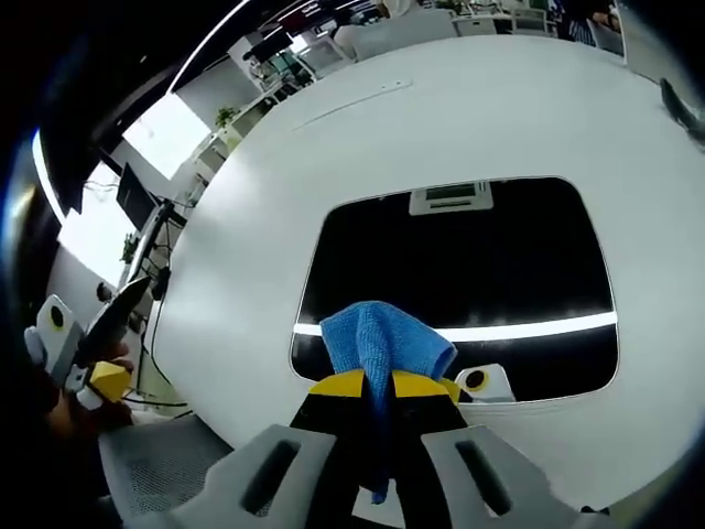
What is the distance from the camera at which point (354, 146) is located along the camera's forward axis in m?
0.279

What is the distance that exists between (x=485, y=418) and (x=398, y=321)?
8.1 cm

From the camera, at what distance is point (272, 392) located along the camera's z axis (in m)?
0.166

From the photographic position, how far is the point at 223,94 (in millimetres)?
3420

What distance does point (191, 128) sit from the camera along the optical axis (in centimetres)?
327.6

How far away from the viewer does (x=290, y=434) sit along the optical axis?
0.182 ft

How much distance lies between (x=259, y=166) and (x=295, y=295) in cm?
34.4

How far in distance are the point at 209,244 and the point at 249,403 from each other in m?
0.304

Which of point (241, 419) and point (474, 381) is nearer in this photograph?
point (474, 381)

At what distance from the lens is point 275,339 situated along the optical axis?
18.9cm

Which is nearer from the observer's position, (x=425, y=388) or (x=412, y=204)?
(x=425, y=388)

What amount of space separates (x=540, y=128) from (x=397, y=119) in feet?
0.629

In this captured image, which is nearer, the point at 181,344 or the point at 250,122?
the point at 181,344

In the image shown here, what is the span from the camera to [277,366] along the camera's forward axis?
17.6 centimetres

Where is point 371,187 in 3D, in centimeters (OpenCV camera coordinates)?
(0.7, -8.1, 22.2)

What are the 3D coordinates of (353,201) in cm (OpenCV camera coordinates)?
(-1.1, -6.7, 22.1)

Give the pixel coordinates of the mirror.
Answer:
[463, 265]

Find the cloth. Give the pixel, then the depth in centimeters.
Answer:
[382, 338], 11.3 centimeters

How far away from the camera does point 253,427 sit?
6.18 inches
